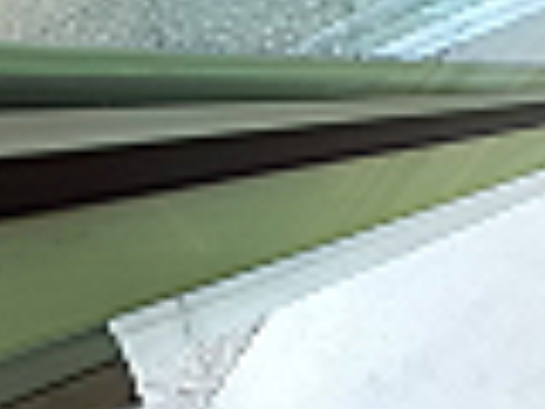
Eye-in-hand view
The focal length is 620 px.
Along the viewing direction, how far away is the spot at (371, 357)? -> 46.1 in
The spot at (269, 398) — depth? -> 51.4 in
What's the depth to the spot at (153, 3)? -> 55.6 in
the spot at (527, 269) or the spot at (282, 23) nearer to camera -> the spot at (527, 269)
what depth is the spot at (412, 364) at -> 45.3 in
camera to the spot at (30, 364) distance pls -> 6.7 in
